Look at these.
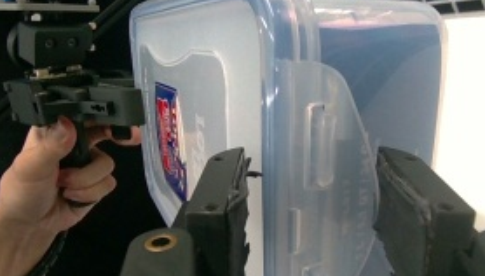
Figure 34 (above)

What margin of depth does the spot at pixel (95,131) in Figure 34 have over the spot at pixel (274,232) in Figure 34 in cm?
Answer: approx. 24 centimetres
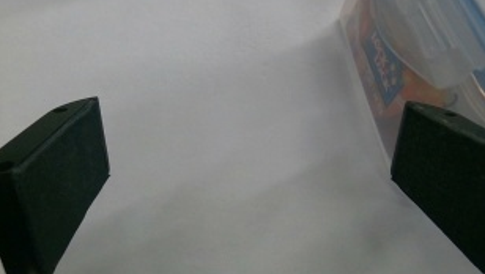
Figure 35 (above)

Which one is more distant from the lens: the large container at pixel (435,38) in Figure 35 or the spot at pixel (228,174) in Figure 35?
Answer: the spot at pixel (228,174) in Figure 35
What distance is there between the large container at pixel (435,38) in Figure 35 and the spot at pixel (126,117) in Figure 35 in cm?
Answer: approx. 12 centimetres
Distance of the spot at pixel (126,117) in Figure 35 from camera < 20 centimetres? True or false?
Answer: true
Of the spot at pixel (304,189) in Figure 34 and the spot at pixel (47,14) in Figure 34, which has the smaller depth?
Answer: the spot at pixel (304,189) in Figure 34
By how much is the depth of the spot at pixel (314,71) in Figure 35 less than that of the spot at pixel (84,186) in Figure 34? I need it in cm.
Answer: 16 centimetres
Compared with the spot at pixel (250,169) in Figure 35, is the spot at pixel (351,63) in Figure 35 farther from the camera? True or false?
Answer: true
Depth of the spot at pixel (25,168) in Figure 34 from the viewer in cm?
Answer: approx. 30 centimetres
